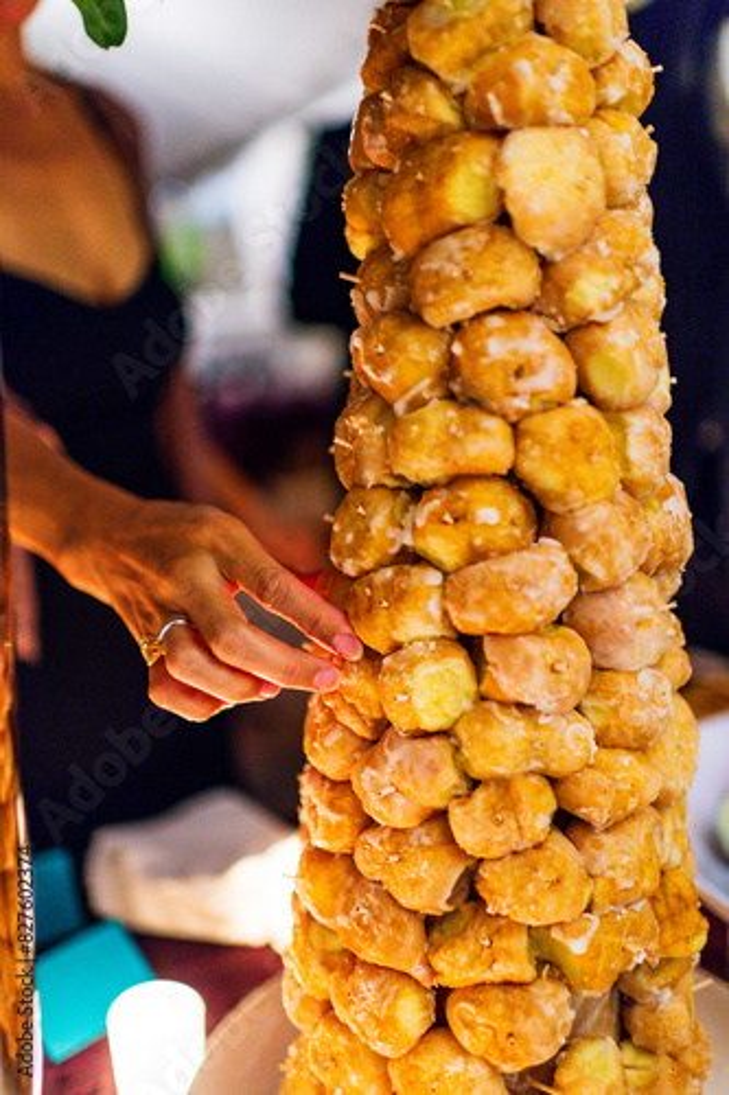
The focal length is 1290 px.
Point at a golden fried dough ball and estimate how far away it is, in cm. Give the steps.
Pixel: (522, 741)
Edge pixels: (454, 736), (594, 745)
Span in the image = √((594 - 454)² + (745 - 736)²) = 140 px
Actual span ≈ 4.6 cm
Distance from the camera = focal length · actual span / span in the image = 1290 · 4.6 / 140 = 42.4 cm
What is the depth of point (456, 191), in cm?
41.0
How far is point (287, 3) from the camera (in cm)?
53.6
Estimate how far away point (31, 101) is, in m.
0.559
